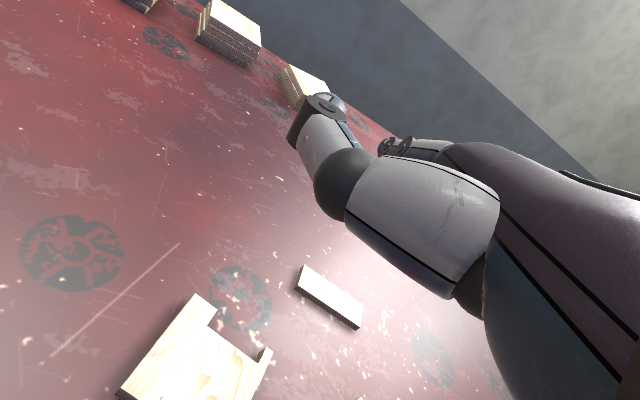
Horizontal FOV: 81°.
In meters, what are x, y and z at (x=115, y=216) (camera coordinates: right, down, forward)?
(-0.168, 0.014, 0.310)

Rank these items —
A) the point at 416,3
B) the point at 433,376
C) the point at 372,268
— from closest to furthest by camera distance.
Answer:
the point at 433,376 < the point at 372,268 < the point at 416,3

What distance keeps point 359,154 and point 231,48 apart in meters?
0.593

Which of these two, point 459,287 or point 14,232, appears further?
point 14,232

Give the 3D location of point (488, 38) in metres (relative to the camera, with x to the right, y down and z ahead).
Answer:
(0.742, -0.711, 1.667)

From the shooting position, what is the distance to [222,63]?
60.6cm

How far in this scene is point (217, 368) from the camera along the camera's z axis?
269 millimetres

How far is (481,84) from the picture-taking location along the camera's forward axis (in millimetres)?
1814

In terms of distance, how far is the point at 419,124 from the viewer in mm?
1940

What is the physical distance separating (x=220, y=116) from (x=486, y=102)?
172.1 centimetres

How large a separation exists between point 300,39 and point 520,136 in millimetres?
1284

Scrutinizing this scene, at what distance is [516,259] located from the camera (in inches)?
2.43

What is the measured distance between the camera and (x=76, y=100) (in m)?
0.365

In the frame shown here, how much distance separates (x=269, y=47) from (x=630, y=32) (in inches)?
63.44

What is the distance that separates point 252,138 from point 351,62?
4.307 feet

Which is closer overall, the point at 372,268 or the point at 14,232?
the point at 14,232

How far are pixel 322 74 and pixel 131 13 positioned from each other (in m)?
1.261

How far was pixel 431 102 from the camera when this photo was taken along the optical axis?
6.102ft

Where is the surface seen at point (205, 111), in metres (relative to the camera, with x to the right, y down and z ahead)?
(-0.148, -0.114, 0.489)

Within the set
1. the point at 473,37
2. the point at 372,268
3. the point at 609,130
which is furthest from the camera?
the point at 609,130

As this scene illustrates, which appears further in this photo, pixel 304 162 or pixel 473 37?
pixel 473 37

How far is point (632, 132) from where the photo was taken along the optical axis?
6.804 ft

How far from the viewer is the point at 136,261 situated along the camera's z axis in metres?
0.296
